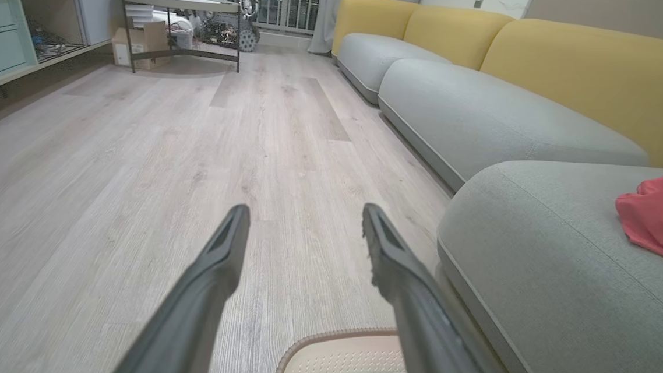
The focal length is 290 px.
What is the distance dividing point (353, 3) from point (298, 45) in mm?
1032

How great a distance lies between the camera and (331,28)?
125.04 inches

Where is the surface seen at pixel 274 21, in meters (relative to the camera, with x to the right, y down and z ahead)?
(-0.700, -2.016, 3.354)

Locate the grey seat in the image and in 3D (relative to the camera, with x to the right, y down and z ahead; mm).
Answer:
[536,268], at (335, 135, 481)

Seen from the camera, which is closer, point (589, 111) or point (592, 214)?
point (592, 214)

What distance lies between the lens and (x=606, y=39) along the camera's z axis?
1142mm

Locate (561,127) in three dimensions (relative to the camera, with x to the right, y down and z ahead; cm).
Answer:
(70.9, -18.3, 89.4)

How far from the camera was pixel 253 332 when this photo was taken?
56.4 cm

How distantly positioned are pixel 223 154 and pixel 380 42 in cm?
154.9

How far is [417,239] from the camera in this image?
88.2cm

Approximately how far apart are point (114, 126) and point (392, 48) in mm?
1650

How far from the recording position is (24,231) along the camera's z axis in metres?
0.64

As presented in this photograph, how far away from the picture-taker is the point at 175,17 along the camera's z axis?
237.5cm

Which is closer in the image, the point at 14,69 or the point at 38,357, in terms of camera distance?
the point at 38,357

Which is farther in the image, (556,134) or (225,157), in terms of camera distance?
(225,157)

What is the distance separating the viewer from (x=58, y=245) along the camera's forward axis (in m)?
0.63

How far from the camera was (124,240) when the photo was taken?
2.228 feet

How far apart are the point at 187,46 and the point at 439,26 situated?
205.6 cm
